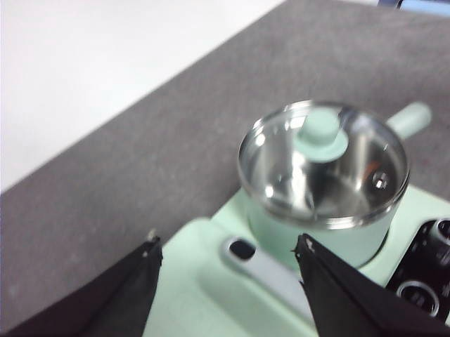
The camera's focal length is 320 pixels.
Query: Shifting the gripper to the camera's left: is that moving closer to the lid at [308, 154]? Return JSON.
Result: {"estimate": "no"}
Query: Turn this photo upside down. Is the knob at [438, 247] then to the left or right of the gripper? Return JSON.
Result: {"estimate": "left"}
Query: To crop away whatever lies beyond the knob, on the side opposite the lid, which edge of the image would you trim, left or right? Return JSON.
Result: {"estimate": "right"}
